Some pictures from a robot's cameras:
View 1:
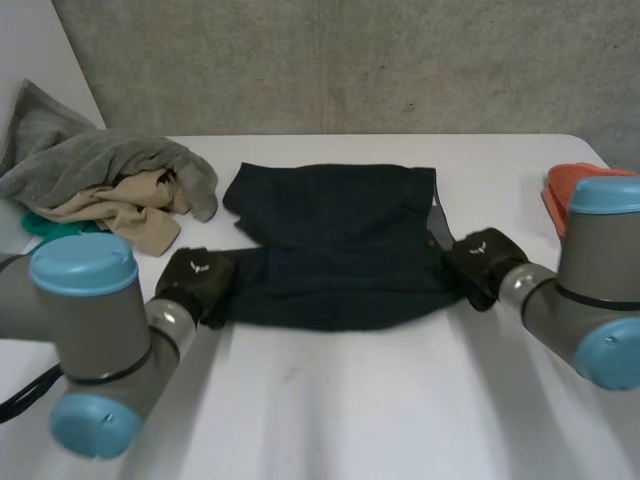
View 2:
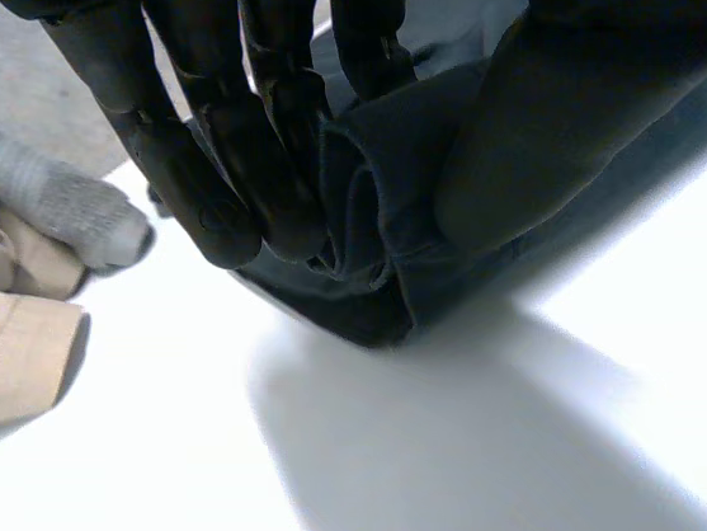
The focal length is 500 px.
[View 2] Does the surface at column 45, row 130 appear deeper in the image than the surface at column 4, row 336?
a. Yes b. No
a
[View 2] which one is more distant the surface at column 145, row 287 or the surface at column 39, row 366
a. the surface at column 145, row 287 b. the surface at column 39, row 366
a
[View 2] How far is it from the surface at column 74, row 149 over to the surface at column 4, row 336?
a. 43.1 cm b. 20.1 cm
a
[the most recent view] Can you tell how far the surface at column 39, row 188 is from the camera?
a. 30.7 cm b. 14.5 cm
a
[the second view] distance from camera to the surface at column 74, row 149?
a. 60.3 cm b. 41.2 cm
a
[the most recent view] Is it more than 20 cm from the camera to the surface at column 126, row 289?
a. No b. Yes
b
